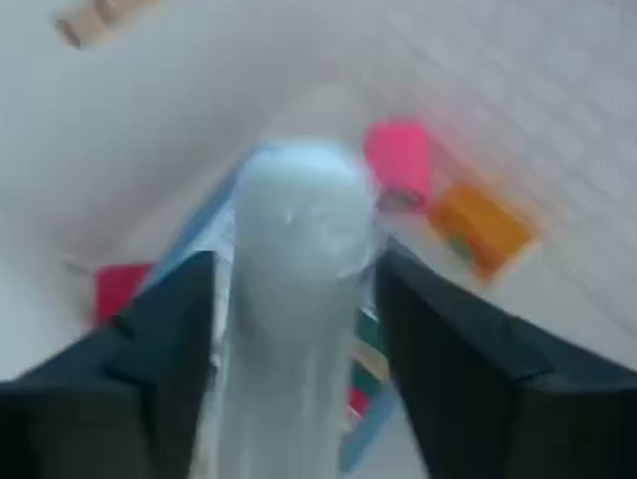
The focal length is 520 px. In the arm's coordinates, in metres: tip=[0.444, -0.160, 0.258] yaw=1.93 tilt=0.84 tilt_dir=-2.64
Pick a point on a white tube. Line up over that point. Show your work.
White tube: at (284, 282)
Going straight down, the gripper lands at: (309, 282)
Gap right in the picture ≈ -0.005 m
Gap up in the picture ≈ -0.001 m
Picture right, in the arm's axes = (cos(yaw), sin(yaw)) = (cos(1.93), sin(1.93)) = (-0.352, 0.936)
Picture up, in the arm's axes = (-sin(yaw), cos(yaw)) = (-0.936, -0.352)
Move = gap right * picture right + gap up * picture up = -0.005 * (-0.352, 0.936) + (-0.001) * (-0.936, -0.352) = (0.003, -0.004) m
New position = tip + move = (0.444, -0.160) + (0.003, -0.004) = (0.447, -0.164) m
Distance to move = sqrt(0.003^2 + (-0.004)^2) = 0.005 m
Already lined up (within 0.02 m)? 0.005 < 0.02, so yes
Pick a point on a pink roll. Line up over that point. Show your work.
Pink roll: at (397, 163)
Going straight down, the gripper lands at: (309, 282)
Gap right in the picture ≈ 0.050 m
Gap up in the picture ≈ 0.154 m
Picture right, in the arm's axes = (cos(yaw), sin(yaw)) = (cos(1.93), sin(1.93)) = (-0.352, 0.936)
Picture up, in the arm's axes = (-sin(yaw), cos(yaw)) = (-0.936, -0.352)
Move = gap right * picture right + gap up * picture up = 0.050 * (-0.352, 0.936) + 0.154 * (-0.936, -0.352) = (-0.162, -0.007) m
New position = tip + move = (0.444, -0.160) + (-0.162, -0.007) = (0.282, -0.167) m
Distance to move = sqrt((-0.162)^2 + (-0.007)^2) = 0.162 m
Already lined up (within 0.02 m)? 0.162 >= 0.02, so no
